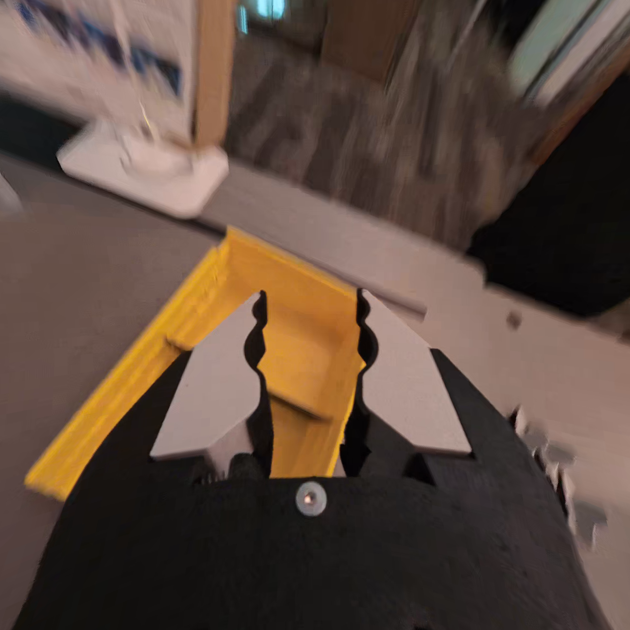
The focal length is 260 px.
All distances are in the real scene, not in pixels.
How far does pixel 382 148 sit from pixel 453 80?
5.527 feet

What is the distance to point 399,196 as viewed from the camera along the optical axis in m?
1.728

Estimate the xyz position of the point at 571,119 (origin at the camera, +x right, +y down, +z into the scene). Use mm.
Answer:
(1867, -1423, 1922)

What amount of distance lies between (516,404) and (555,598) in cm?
54.7

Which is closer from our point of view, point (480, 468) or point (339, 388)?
point (480, 468)

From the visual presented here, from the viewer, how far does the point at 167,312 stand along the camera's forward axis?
0.267m

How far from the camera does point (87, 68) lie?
0.282 metres

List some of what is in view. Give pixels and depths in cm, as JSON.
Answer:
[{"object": "empty yellow bin", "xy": [136, 375], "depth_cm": 25.9}]

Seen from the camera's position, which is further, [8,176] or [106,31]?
[8,176]

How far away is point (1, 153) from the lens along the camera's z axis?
0.405m

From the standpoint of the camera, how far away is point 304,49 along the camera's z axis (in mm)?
2120

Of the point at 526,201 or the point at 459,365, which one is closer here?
the point at 459,365

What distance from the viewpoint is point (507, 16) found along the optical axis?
3152 millimetres

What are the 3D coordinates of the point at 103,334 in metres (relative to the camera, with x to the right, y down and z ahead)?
(-0.269, 0.024, 0.336)

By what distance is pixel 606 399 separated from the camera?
52.9 centimetres

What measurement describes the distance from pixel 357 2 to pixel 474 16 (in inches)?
62.17

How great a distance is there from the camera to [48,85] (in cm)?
29.5

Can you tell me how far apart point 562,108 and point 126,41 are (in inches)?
182.28
